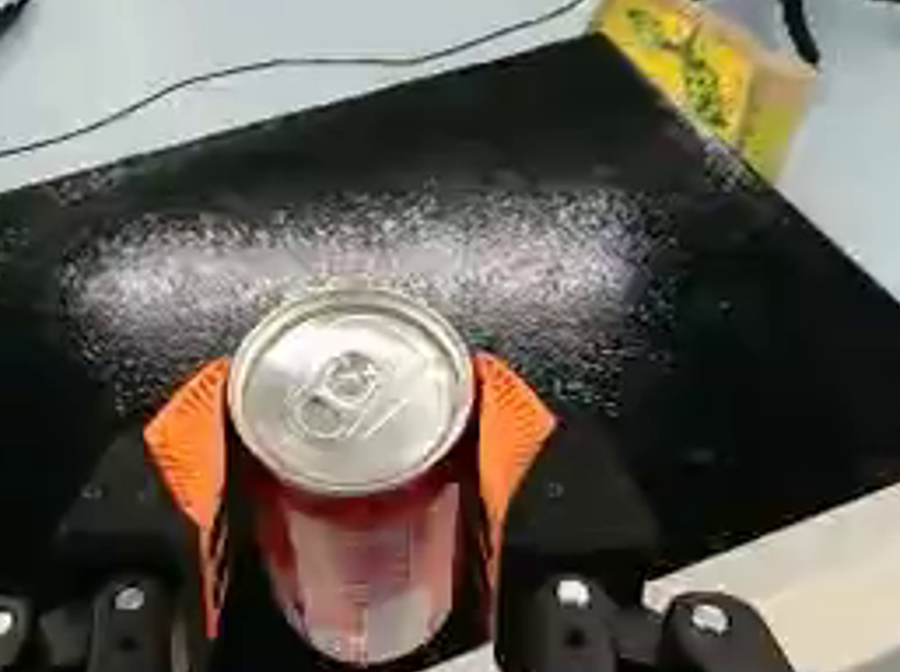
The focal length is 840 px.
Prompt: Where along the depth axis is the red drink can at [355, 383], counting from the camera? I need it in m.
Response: The red drink can at [355, 383] sits about 0.18 m away.

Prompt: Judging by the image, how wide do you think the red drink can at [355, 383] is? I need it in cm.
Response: Close to 4 cm.

